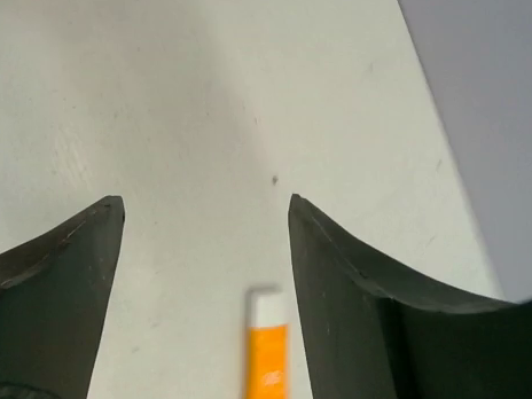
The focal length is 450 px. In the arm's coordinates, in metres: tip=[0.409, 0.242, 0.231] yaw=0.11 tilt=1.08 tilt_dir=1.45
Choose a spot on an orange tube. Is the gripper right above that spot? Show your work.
Orange tube: at (267, 365)
Spot straight below the gripper: (106, 217)
Offset right in the picture ≈ 0.133 m
Offset up in the picture ≈ -0.117 m
Picture right, in the arm's axes = (cos(yaw), sin(yaw)) = (cos(0.11), sin(0.11)) = (0.994, 0.110)
Picture up, in the arm's axes = (-sin(yaw), cos(yaw)) = (-0.110, 0.994)
Move = offset right · picture right + offset up · picture up = 0.133 · (0.994, 0.110) + (-0.117) · (-0.110, 0.994) = (0.145, -0.102) m
Target = tip + move = (0.409, 0.242) + (0.145, -0.102) = (0.554, 0.140) m
Distance to move = √(0.145² + (-0.102)²) = 0.177 m
Lined up (within 0.02 m)? 0.177 ≥ 0.02, so no
